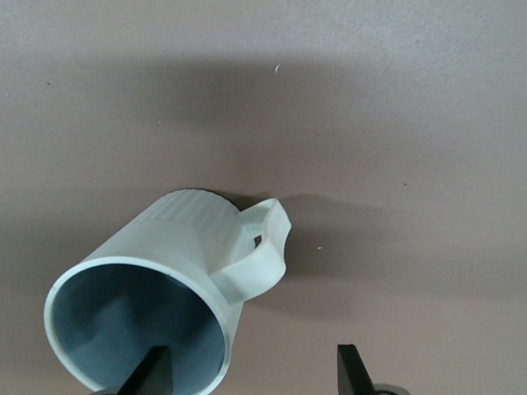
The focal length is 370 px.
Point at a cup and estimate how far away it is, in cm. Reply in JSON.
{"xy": [185, 266], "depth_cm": 15.2}
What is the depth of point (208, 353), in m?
0.18
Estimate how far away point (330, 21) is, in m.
0.19
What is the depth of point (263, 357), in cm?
28.0
